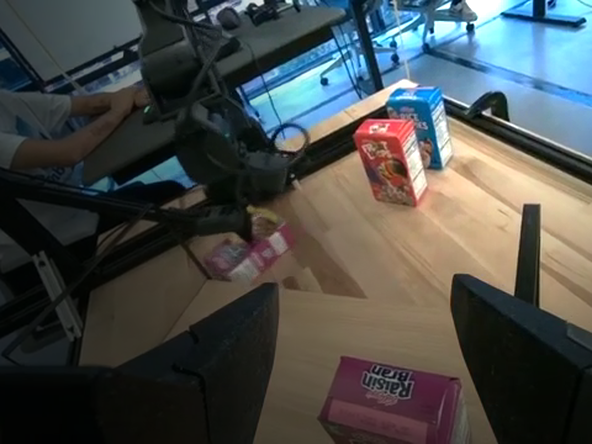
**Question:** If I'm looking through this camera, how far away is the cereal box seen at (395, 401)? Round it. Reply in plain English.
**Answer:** The cereal box seen at (395, 401) sits about 0.2 m away.

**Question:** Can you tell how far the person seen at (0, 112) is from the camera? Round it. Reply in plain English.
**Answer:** The camera is 1.2 m from the person seen at (0, 112).

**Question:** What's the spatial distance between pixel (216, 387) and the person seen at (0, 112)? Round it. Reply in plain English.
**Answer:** Looks like 1.4 m.

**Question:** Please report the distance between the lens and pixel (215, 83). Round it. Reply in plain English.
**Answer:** Close to 0.5 m.

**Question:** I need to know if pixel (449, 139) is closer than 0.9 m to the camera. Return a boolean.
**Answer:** true

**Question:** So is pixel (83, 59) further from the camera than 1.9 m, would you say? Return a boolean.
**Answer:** true

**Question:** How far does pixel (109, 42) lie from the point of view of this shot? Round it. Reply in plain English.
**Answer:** I'd estimate 2.8 m.

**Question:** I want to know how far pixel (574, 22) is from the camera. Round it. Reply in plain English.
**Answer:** I'd estimate 2.7 m.

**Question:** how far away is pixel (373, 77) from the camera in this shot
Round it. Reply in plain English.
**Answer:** It's roughly 2.8 m from the lens.

